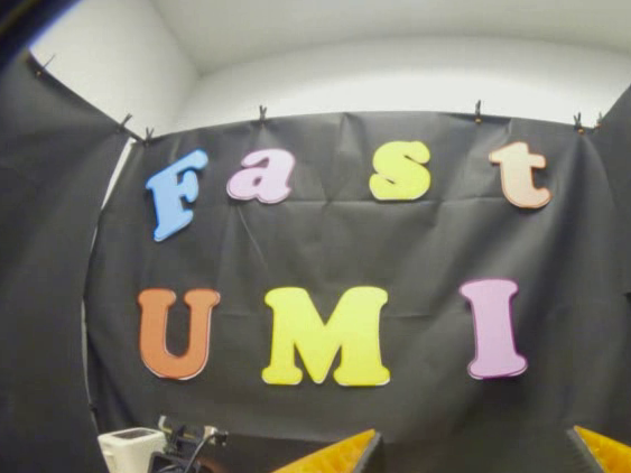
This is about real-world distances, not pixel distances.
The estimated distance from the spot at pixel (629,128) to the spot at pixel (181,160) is 1.484 m.
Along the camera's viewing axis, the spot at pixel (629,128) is 0.766 m out.
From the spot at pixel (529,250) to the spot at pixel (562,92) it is 1.371 m.
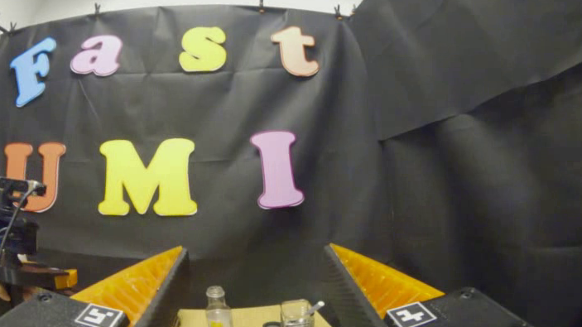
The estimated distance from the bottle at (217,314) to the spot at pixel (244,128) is 0.676 m.
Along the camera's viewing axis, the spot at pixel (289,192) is 0.919 m out.
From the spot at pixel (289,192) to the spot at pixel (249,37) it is 0.737 m.
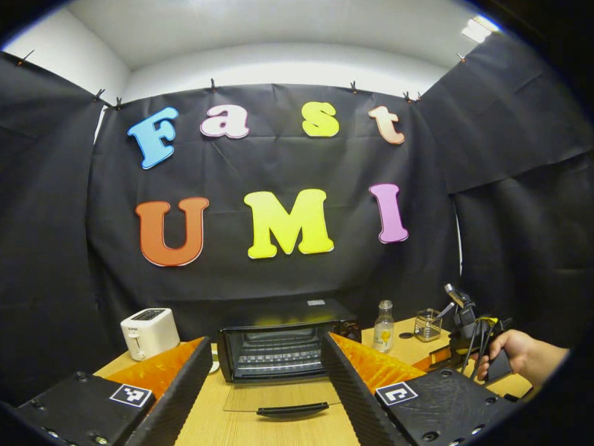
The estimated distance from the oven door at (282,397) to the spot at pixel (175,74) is 1.995 m.
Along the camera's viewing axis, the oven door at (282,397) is 0.373 m out.
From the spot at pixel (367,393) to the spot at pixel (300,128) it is 1.067 m.
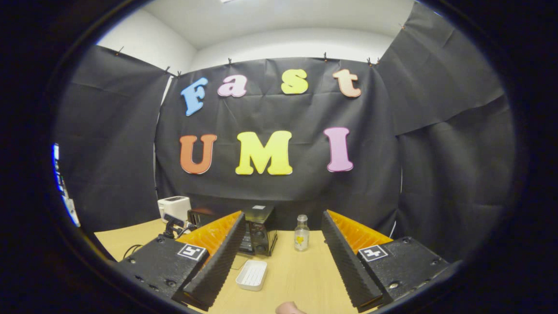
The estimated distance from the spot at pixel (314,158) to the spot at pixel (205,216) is 0.670 m.
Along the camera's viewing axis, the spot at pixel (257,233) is 0.488 m out.
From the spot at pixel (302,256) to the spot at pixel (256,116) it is 0.900 m.
